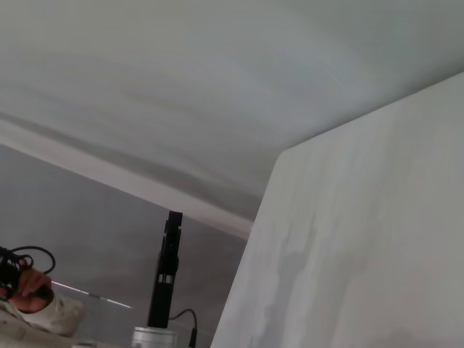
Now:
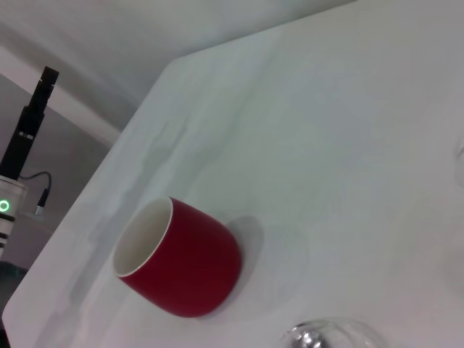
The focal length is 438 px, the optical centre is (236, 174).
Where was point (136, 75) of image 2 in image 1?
[246, 168]
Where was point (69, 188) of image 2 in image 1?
[205, 282]
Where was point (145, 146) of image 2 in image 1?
[275, 251]
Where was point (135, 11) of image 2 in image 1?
[236, 118]
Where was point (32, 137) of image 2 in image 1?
[172, 279]
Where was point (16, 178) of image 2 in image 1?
[165, 326]
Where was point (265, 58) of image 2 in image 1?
[386, 142]
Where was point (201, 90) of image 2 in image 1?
[320, 184]
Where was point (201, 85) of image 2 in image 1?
[318, 179]
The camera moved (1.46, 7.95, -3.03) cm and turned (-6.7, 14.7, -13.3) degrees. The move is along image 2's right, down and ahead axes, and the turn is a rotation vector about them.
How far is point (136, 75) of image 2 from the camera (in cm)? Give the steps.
Match in image 1: (246, 168)
Lens distortion: small
Without the rotation = (246, 168) rotated by (6.7, -14.7, 13.3) degrees = (140, 105)
Parallax in y = 105 − 75 = 30 px
Pixels from centre = 105 − 174 = -69 px
Depth = (focal length × move down − pixels from centre × move ahead) / parallax = (438 × 7.95 − (-69) × (-3.03)) / 30 = (3482.1 − 209.07) / 30 = 3273.03 / 30 = 109.1 cm
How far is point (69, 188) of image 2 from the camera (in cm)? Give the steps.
Match in image 1: (205, 282)
Lens distortion: small
Without the rotation = (205, 282) rotated by (6.7, -14.7, 13.3) degrees = (71, 210)
Parallax in y = 210 − 188 = 22 px
Pixels from centre = 210 − 174 = 36 px
Depth = (focal length × move down − pixels from centre × move ahead) / parallax = (438 × 7.95 − 36 × (-3.03)) / 22 = (3482.1 − (-109.08)) / 22 = 3591.18 / 22 = 163.2 cm
